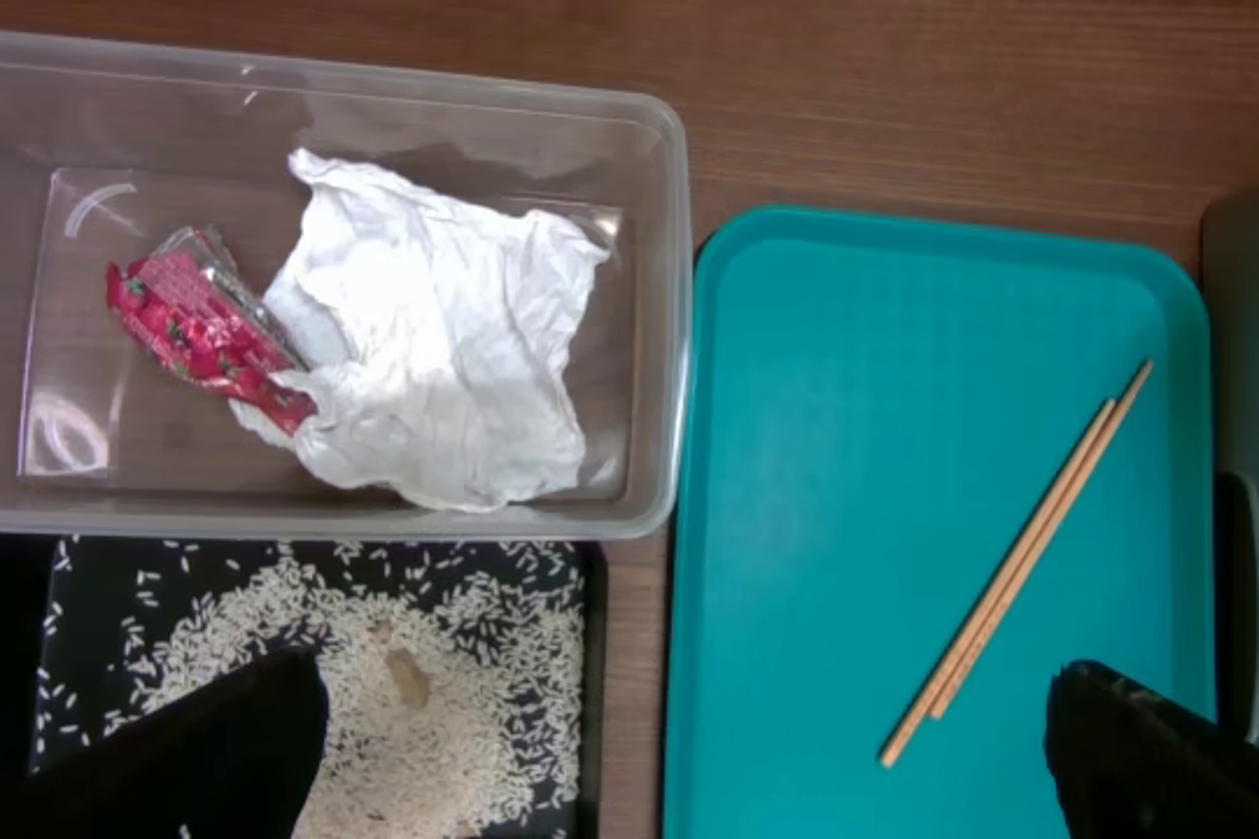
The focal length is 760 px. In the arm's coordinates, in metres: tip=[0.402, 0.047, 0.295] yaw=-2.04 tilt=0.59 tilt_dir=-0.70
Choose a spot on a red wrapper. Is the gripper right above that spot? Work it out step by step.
Red wrapper: at (187, 311)
Where the gripper would land: (600, 556)
Error right in the picture ≈ -0.192 m
Error up in the picture ≈ 0.111 m
Picture right, in the arm's axes = (cos(yaw), sin(yaw)) = (cos(-2.04), sin(-2.04)) = (-0.452, -0.892)
Picture up, in the arm's axes = (-sin(yaw), cos(yaw)) = (0.892, -0.452)
Move = error right · picture right + error up · picture up = -0.192 · (-0.452, -0.892) + 0.111 · (0.892, -0.452) = (0.186, 0.121) m
New position = tip + move = (0.402, 0.047) + (0.186, 0.121) = (0.588, 0.168) m
Distance to move = √(0.186² + 0.121²) = 0.222 m
Lined up (within 0.02 m)? 0.222 ≥ 0.02, so no
